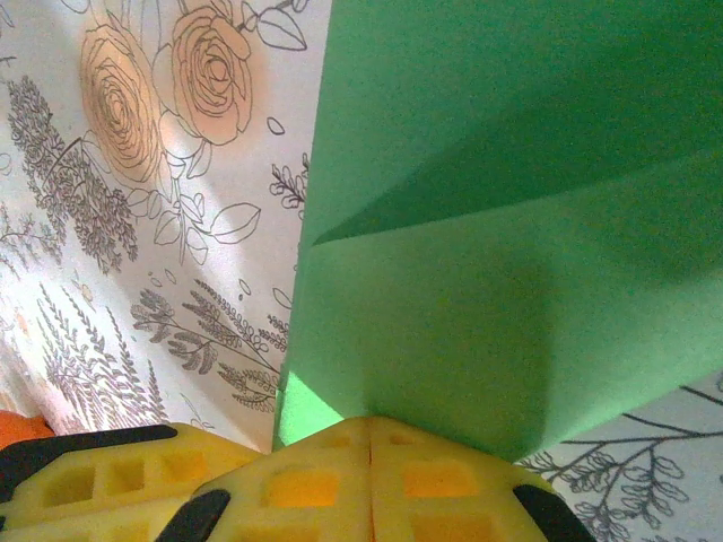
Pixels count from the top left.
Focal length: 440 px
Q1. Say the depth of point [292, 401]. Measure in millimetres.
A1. 103 mm

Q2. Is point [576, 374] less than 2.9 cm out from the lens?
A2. no

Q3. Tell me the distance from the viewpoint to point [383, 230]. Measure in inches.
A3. 2.8 in

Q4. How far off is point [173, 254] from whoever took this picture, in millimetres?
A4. 122 mm

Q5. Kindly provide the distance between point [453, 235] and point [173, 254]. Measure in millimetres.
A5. 88 mm

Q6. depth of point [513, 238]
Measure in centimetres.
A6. 5.9 cm

